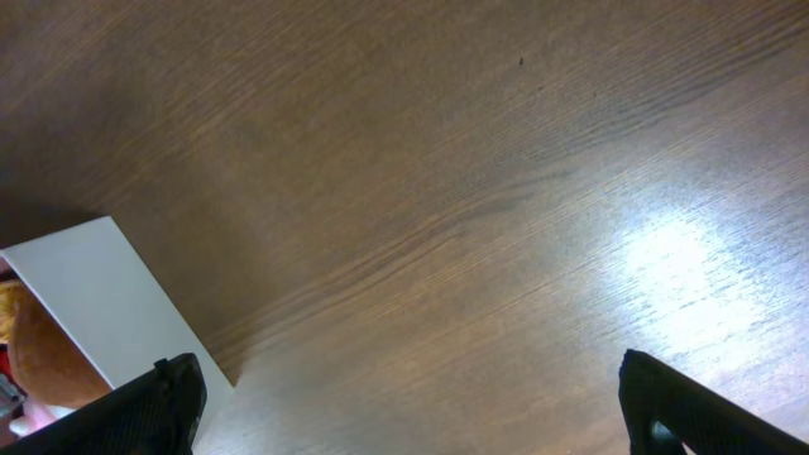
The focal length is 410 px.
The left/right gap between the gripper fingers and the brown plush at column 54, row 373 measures 0.259 m left.
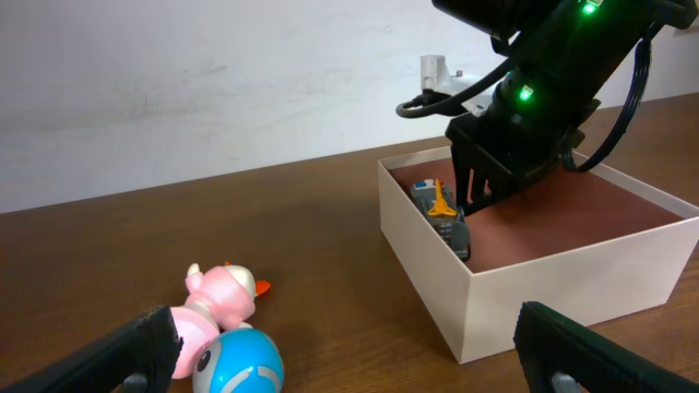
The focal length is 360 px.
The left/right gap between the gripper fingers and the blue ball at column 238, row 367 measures 0.069 m left.
